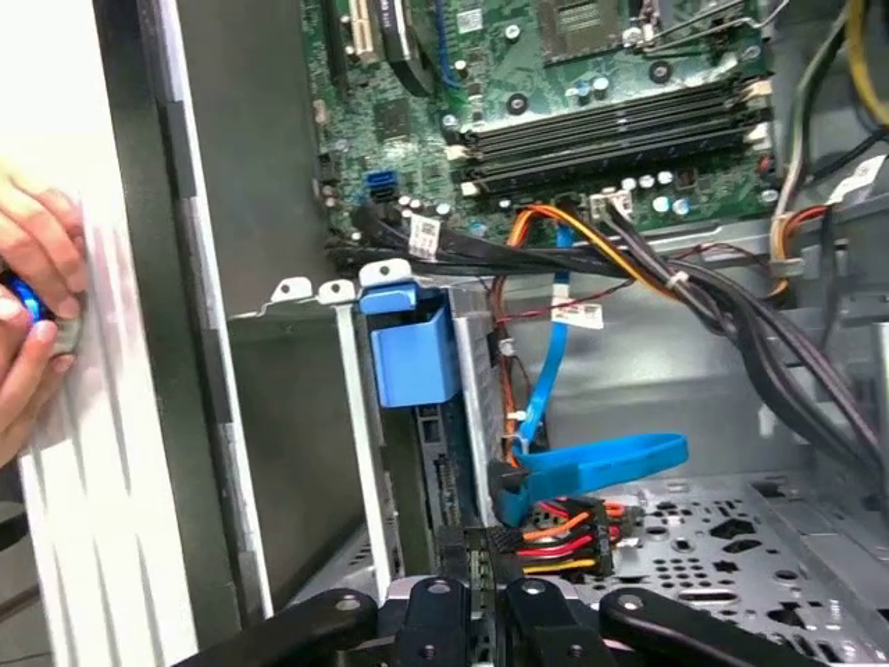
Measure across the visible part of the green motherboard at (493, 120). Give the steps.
Real span ≈ 24.3 cm
Edges: (316, 120), (768, 120)
Span in pixels = 768 - 316 = 452 px
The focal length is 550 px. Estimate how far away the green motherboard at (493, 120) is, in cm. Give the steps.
Distance = focal length · real span / span in pixels = 550 · 24.3 / 452 = 29.6 cm
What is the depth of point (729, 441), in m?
0.31
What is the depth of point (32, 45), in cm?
39.8
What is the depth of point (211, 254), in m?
0.18
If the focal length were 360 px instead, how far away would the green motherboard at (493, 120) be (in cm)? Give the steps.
Distance = focal length · real span / span in pixels = 360 · 24.3 / 452 = 19.4 cm
